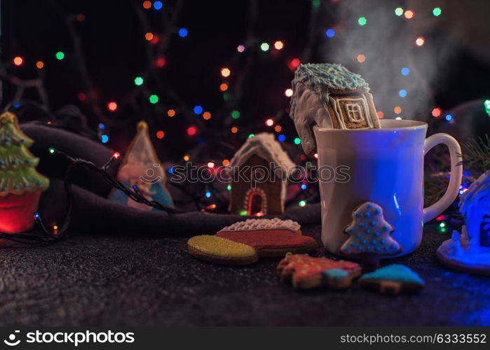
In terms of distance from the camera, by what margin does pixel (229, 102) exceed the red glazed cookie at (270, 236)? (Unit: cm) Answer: 29.5 cm
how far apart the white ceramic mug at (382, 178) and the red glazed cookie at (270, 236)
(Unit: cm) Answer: 10.8 cm
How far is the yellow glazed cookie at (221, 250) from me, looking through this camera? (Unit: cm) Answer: 61.4 cm
